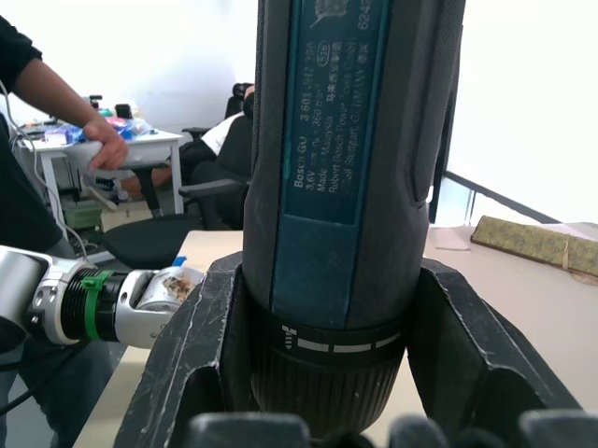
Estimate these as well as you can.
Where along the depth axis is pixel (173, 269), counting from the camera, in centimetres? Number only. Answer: 29.3
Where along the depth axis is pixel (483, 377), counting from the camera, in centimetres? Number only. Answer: 5.7
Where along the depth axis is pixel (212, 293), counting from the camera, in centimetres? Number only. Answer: 6.9
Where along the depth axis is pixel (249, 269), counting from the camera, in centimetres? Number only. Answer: 7.4
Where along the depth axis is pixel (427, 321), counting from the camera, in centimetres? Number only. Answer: 7.4
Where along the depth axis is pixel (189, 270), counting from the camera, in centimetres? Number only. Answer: 29.7
